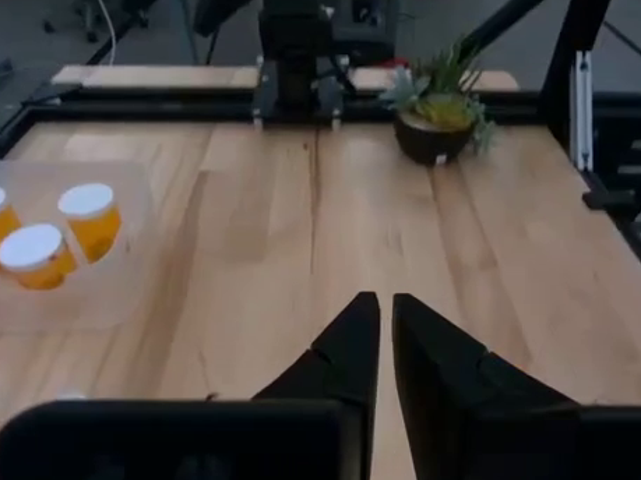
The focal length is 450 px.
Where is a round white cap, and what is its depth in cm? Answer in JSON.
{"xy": [30, 247], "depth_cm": 34.3}
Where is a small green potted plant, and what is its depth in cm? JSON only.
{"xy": [441, 122], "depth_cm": 52.4}
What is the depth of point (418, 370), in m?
0.08
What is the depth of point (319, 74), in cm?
65.8
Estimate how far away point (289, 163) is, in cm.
56.3
